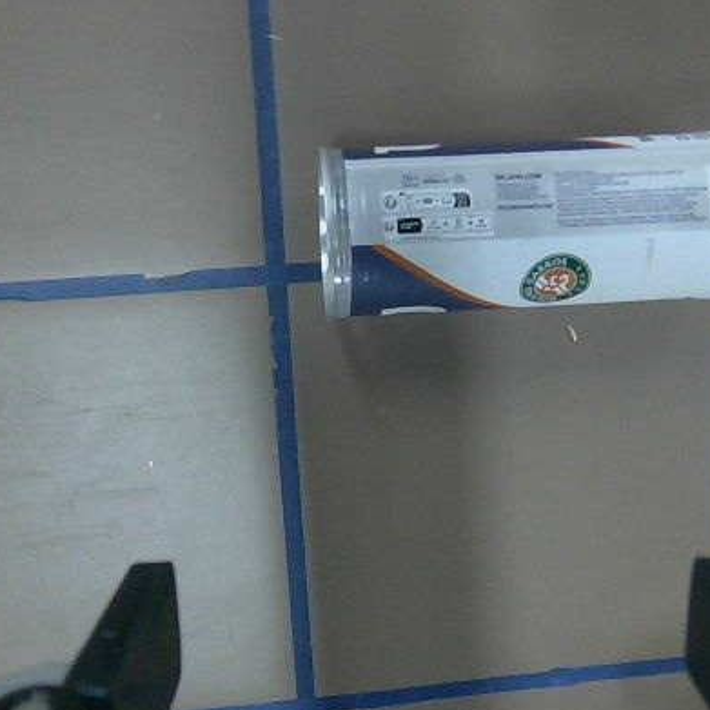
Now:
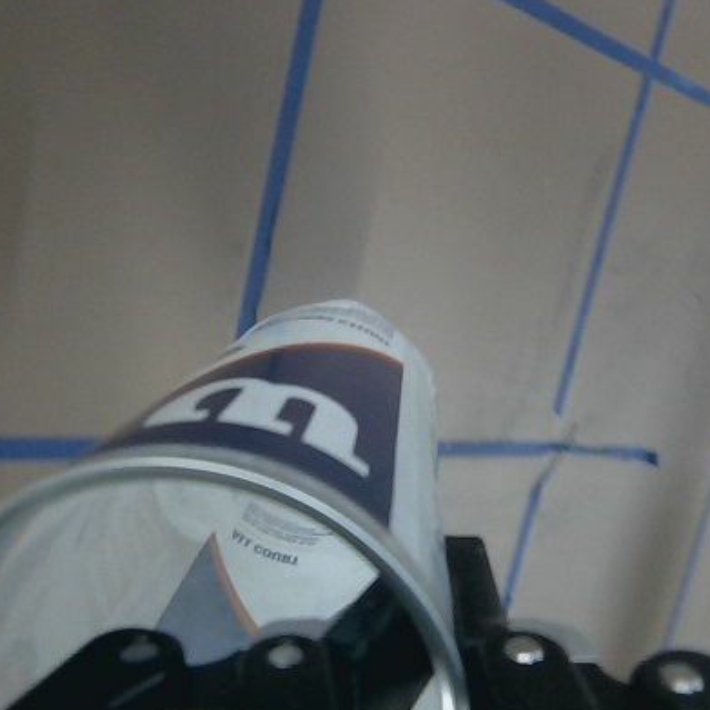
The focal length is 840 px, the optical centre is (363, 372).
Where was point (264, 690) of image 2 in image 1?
on the gripper
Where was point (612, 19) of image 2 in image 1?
out of view
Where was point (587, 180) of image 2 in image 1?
out of view
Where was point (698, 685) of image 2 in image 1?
on the gripper
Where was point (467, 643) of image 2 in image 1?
on the gripper
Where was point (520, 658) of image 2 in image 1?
on the gripper
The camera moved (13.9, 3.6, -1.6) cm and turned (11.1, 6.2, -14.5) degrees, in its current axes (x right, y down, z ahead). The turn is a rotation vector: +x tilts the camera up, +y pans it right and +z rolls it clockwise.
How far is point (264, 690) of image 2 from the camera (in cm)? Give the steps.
In image 1: it moves with the camera, so can't triangulate
Depth by eye ≈ 10.3 cm
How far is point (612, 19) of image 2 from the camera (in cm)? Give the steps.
In image 1: out of view, so can't triangulate
Depth by eye ≈ 43.8 cm
